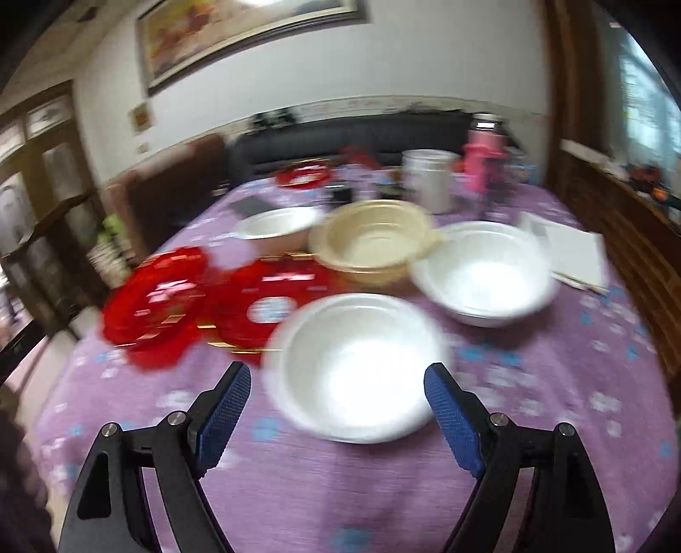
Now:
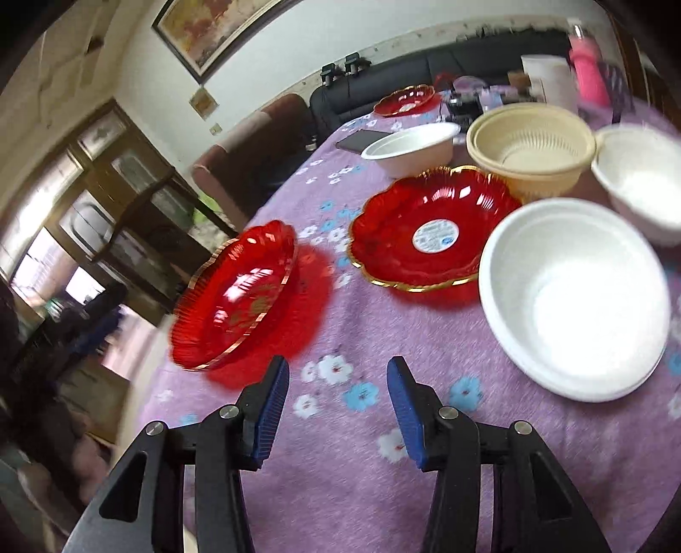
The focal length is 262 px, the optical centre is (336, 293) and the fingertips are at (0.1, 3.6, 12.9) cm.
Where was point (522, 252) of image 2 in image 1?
[323, 332]
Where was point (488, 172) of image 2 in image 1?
[323, 263]
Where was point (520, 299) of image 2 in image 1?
[313, 367]
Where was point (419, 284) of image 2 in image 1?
[245, 348]
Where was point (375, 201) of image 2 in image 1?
[233, 274]
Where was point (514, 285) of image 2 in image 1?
[308, 356]
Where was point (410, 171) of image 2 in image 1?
[270, 250]
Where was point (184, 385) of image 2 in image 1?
[79, 397]
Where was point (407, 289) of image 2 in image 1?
[231, 349]
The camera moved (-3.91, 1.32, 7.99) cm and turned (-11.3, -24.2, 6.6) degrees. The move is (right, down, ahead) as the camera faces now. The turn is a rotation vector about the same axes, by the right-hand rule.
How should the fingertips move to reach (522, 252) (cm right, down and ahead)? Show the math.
In image 1: (323, 332)
Lens distortion: too large to triangulate
Estimated depth ≈ 13.6 cm
Right of the camera ≈ 12.0 cm
Down from the camera ≈ -2.6 cm
Offset = (right, down, depth) - fingertips = (12.0, -2.6, 13.6) - (0.1, 3.6, 12.9) = (11.9, -6.2, 0.7) cm
Is that point where the fingertips would close? no
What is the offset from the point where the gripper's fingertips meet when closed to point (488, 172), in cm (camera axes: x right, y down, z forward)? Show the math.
In image 1: (323, 263)
Lens distortion: too large to triangulate
Estimated depth ≈ 19.0 cm
Right of the camera ≈ 13.9 cm
Down from the camera ≈ -11.1 cm
Offset = (right, down, depth) - fingertips = (13.9, -11.1, 19.0) - (0.1, 3.6, 12.9) = (13.8, -14.7, 6.1) cm
Is that point where the fingertips would close? no
